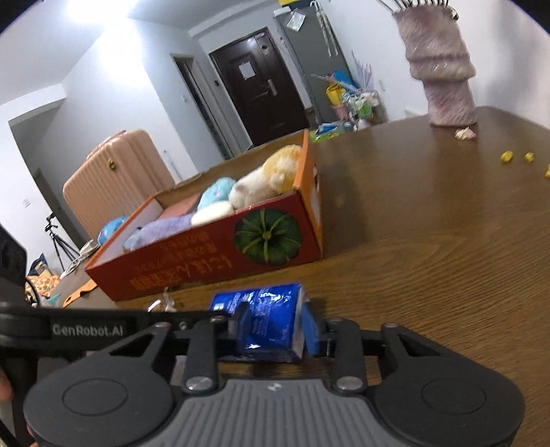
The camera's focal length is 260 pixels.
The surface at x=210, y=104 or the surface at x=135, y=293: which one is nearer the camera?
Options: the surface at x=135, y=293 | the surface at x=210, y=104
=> the surface at x=135, y=293
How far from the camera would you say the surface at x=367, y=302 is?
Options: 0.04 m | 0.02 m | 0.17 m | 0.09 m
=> 0.17 m
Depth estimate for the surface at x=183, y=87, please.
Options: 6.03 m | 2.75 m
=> 2.75 m
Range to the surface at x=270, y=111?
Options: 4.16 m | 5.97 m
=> 4.16 m
